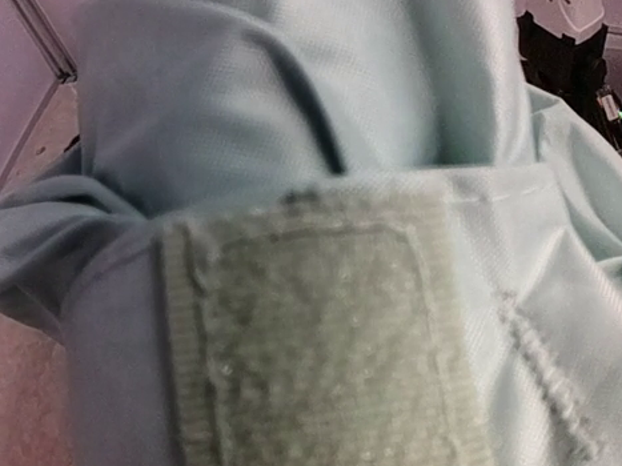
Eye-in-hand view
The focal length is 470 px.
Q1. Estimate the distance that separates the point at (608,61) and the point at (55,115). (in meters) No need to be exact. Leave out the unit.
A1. 0.84

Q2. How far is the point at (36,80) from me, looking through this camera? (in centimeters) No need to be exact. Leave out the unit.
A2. 70

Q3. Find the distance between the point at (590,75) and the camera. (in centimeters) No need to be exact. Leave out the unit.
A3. 39

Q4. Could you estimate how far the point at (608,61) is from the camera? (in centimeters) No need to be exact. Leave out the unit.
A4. 54

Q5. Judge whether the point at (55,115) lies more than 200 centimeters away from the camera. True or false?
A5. False.

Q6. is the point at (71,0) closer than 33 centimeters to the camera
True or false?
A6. False.

